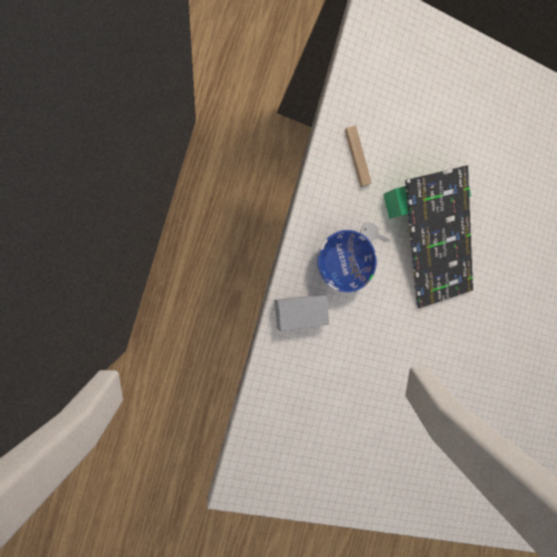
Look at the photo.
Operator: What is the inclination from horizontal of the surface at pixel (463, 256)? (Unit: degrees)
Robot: about 13 degrees
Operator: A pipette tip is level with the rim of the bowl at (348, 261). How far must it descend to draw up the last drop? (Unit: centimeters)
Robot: about 3.0 centimetres
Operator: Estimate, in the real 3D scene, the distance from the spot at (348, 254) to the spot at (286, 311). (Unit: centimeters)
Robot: about 13.2 centimetres
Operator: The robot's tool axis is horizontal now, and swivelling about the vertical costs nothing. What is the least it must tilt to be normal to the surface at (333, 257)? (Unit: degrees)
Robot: about 90 degrees
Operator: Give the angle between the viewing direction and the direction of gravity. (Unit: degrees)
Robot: about 12 degrees
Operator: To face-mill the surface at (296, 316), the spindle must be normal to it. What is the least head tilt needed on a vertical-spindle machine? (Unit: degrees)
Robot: about 0 degrees
